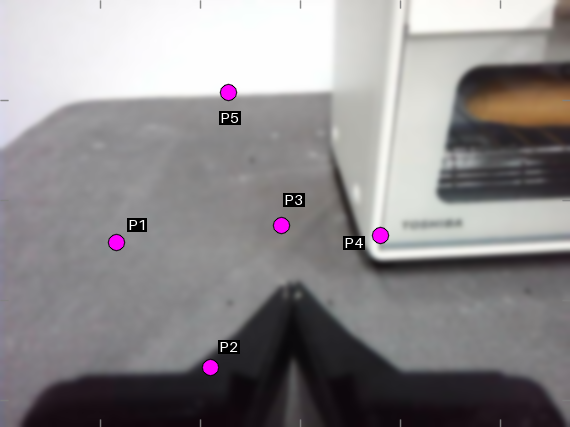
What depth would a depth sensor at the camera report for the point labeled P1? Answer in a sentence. Along the camera's viewing axis, the point labeled P1 is 35.0 cm out.
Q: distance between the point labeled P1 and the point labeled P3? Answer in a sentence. The direct distance between the point labeled P1 and the point labeled P3 works out to 14.4 cm.
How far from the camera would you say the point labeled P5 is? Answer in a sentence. The point labeled P5 has a depth from the camera of 71.1 cm.
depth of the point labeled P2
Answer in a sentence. The depth of the point labeled P2 is 8.0 cm.
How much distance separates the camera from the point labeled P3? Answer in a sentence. Relative to the camera, the point labeled P3 sits at a depth of 36.6 cm.
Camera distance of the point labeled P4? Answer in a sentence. Measured from the camera, the point labeled P4 is 27.8 cm away.
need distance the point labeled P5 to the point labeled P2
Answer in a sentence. A string stretched from the point labeled P5 to the point labeled P2 would measure 68.4 cm.
